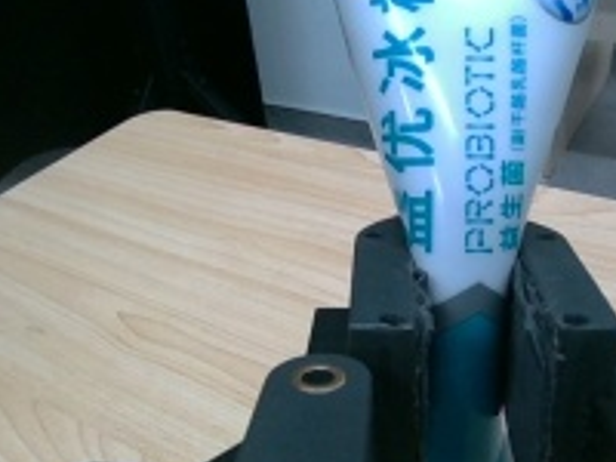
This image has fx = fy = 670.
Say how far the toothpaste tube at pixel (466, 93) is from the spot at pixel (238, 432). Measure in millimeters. 214 mm
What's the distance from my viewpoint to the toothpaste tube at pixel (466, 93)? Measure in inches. 3.1 in
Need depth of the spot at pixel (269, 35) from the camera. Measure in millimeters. 1690 mm
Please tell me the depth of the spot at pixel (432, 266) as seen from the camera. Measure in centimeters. 8.8 cm
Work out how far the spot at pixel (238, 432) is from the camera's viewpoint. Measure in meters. 0.266 m
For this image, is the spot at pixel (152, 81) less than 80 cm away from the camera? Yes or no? no
